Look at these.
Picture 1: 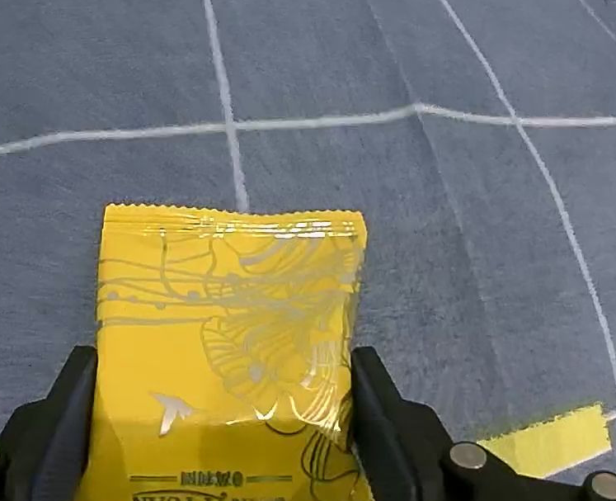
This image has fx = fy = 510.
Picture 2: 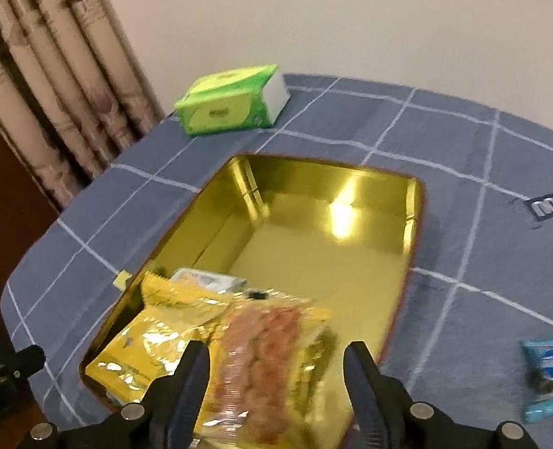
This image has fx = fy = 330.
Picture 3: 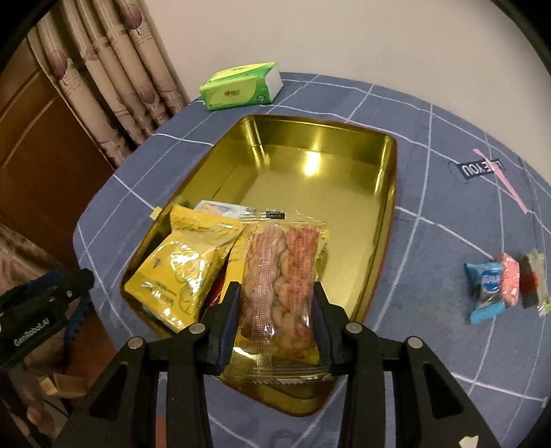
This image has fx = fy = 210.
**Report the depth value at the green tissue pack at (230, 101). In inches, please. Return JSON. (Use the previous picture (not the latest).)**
{"value_in": 15.7}

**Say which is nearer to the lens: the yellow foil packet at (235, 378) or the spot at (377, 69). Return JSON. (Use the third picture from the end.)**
{"value": "yellow foil packet at (235, 378)"}

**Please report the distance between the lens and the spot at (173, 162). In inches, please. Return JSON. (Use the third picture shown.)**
{"value_in": 11.5}

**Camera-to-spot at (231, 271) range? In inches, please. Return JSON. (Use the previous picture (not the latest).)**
{"value_in": 10.6}

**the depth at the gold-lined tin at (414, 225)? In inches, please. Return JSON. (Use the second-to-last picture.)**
{"value_in": 7.8}

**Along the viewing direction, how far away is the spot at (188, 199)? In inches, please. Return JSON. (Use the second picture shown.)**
{"value_in": 13.9}

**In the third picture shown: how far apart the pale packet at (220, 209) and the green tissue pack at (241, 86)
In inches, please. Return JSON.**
{"value_in": 10.3}

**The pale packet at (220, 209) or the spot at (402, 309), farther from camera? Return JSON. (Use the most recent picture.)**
{"value": "pale packet at (220, 209)"}

